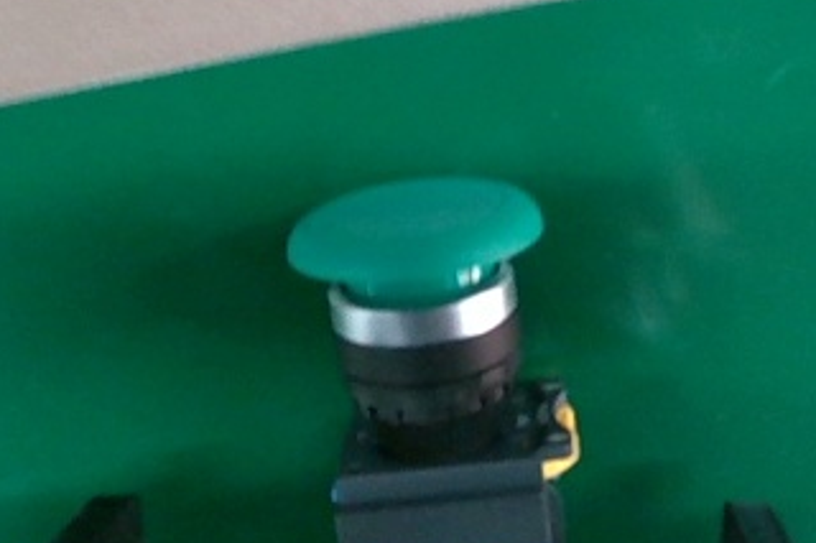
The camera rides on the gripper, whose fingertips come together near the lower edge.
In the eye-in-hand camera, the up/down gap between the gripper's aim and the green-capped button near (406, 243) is 0.05 meters up.
